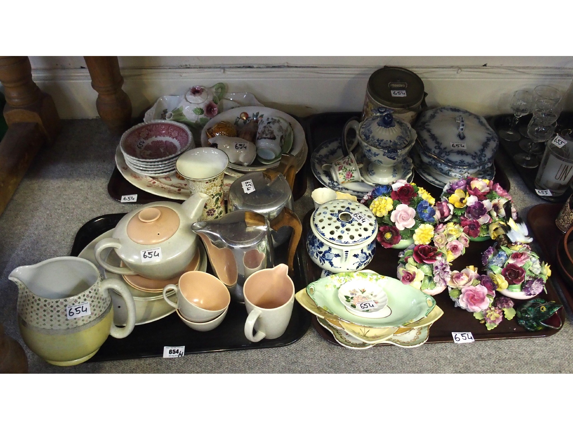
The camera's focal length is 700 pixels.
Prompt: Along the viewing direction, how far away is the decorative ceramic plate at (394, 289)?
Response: Around 121.8cm.

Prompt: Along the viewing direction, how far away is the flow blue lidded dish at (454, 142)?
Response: Around 147.1cm.

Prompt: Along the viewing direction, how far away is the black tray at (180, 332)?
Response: Around 123.8cm.

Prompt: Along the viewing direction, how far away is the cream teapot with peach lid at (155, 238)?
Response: Around 117.8cm.

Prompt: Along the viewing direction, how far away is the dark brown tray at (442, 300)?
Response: Around 129.7cm.

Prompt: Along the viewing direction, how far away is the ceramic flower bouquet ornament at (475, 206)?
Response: Around 132.4cm.

